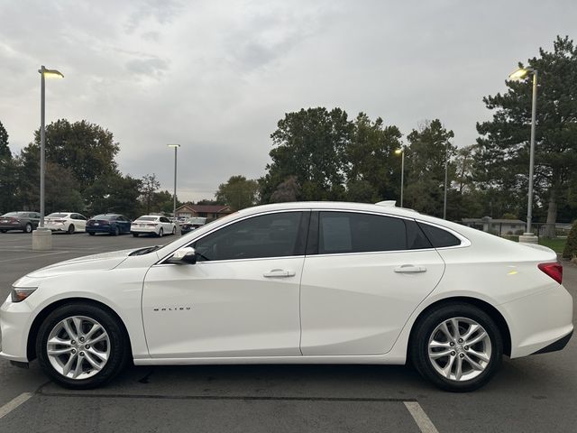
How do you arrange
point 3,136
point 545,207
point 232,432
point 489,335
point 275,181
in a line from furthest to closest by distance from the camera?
point 3,136
point 275,181
point 545,207
point 489,335
point 232,432

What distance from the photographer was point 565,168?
28.8m

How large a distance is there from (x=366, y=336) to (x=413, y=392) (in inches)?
24.8

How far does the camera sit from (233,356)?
11.9 feet

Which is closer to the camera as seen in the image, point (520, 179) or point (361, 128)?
point (520, 179)

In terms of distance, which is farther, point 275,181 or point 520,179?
point 275,181

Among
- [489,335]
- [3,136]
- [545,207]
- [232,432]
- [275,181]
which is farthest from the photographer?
[3,136]

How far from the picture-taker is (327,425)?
310cm

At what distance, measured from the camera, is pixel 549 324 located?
3729 mm

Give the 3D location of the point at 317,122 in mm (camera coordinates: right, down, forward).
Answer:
(4421, -14216, 65688)

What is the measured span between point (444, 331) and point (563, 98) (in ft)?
102

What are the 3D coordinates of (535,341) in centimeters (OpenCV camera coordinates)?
(210, 106, 370)

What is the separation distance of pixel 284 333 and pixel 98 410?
153 cm

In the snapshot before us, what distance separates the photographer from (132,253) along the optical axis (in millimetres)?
4246

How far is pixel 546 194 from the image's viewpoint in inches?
1232

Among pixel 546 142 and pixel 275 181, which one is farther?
pixel 275 181

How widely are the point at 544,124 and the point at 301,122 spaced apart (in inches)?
1579

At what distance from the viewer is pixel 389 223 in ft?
12.8

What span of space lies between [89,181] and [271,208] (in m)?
74.7

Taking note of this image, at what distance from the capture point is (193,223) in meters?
36.0

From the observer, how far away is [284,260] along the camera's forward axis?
3.70m

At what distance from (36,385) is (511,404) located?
157 inches

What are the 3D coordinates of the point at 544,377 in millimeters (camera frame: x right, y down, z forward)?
(2394, 1508, 4078)
